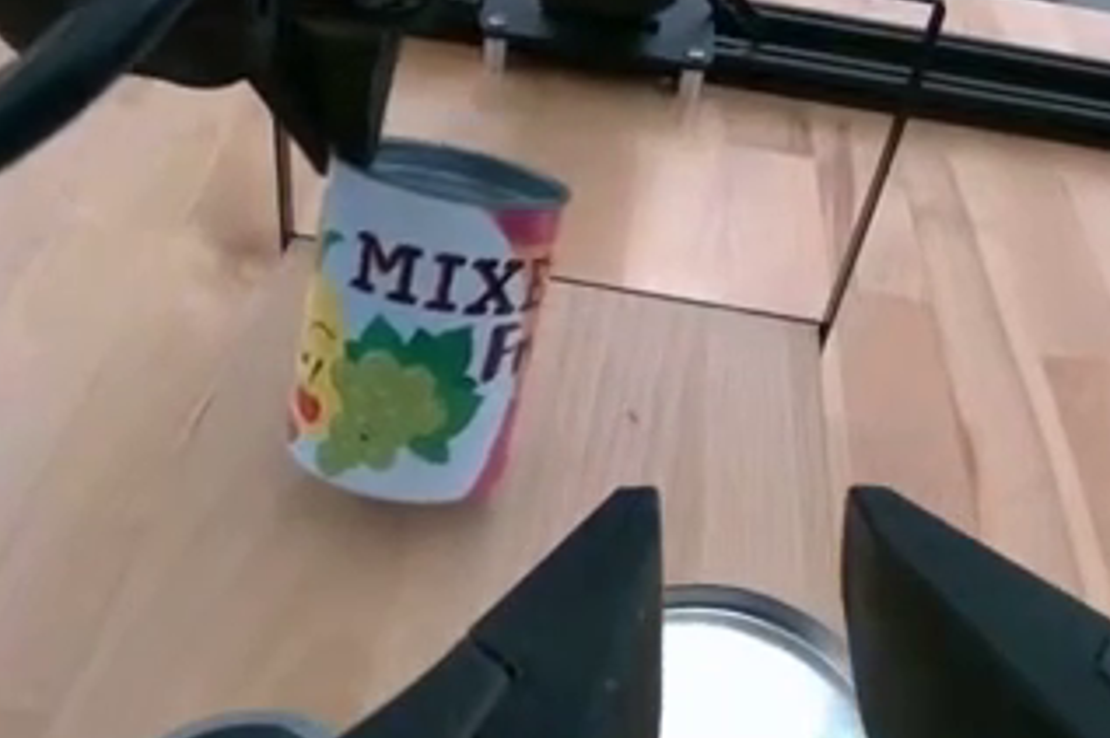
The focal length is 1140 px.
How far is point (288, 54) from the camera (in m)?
0.271
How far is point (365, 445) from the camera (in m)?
0.304
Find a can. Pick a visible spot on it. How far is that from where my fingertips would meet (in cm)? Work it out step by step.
Where the fingertips would meet: pixel (770, 551), depth ≈ 10.9 cm
Can: pixel (435, 239), depth ≈ 28.2 cm
Ahead = object depth - fingertip depth = 28.2 - 10.9 = 17.3 cm
Right of the fingertips ≈ -6.6 cm
Down from the fingertips ≈ -4.8 cm
Total distance = sqrt(ahead^2 + right^2 + down^2) = sqrt(17.3^2 + (-6.6)^2 + (-4.8)^2) = 19.1 cm
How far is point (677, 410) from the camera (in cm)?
38.0
